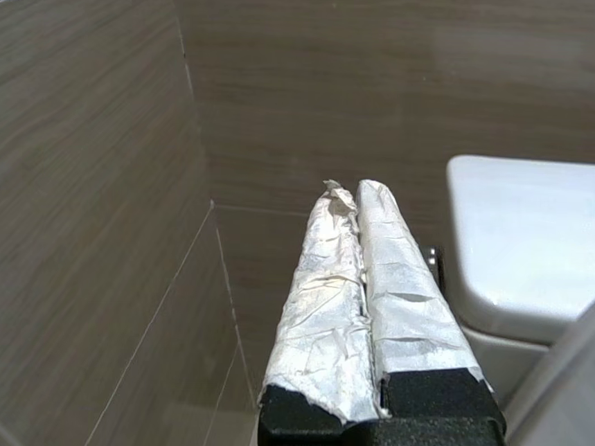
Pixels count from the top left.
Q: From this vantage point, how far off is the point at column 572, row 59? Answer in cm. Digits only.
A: 42.3
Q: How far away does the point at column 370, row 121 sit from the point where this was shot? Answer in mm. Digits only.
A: 507
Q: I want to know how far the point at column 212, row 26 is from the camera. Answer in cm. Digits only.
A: 45.8
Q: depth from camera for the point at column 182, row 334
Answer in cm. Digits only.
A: 61.2
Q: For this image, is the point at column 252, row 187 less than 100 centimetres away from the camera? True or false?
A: True
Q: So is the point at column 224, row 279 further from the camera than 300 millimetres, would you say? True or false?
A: True
